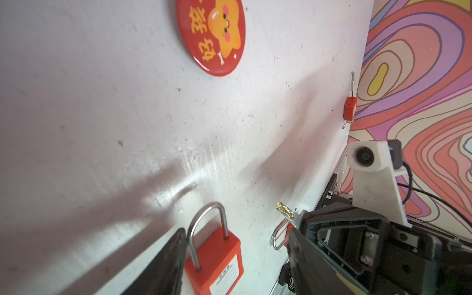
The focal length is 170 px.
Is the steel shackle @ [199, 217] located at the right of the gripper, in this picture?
no

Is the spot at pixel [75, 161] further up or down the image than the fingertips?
In the image, the spot at pixel [75, 161] appears further up.

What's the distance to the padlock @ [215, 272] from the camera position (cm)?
10.9 cm or so.

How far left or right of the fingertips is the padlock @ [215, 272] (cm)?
About 1.4 cm left.

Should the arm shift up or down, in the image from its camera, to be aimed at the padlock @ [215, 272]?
Down.

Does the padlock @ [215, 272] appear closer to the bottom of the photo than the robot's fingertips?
Yes.

